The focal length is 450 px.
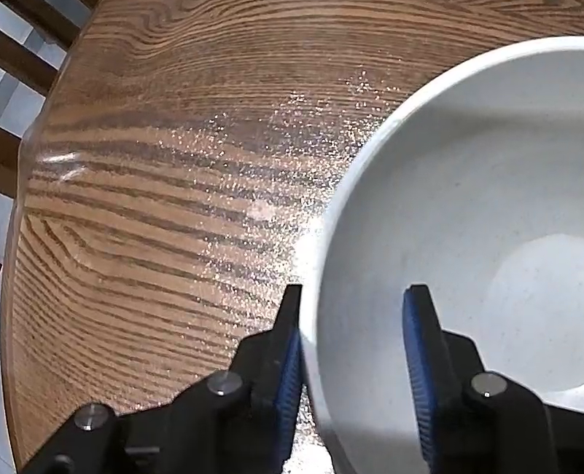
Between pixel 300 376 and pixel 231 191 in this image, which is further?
pixel 231 191

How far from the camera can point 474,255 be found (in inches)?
5.25

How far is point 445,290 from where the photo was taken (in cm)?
13.5

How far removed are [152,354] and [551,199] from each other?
0.547 ft

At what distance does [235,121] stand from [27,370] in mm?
168

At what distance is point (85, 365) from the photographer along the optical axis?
18.9cm

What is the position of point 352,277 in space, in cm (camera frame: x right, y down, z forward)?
(1.5, 1.0, 11.5)

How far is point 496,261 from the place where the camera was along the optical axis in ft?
0.440

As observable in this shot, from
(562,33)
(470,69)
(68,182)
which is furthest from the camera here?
(68,182)

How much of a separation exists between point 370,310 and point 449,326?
0.034 meters

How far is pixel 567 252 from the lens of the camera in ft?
0.421

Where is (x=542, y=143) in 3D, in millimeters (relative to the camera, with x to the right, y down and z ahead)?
(74, -27, 116)

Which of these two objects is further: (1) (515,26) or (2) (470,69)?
(1) (515,26)

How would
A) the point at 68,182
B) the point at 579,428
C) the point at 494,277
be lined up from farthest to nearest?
the point at 68,182
the point at 494,277
the point at 579,428

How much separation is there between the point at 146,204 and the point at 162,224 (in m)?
0.015

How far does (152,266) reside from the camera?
0.196 m

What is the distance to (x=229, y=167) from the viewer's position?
20.2cm

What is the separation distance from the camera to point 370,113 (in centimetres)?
19.5

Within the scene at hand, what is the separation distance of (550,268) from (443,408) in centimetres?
8.3

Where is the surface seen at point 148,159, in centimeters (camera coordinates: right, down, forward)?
(-7.3, -3.7, 21.5)

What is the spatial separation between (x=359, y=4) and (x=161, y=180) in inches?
5.54

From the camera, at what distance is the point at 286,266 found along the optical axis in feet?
0.594

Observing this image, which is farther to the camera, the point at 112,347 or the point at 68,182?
the point at 68,182
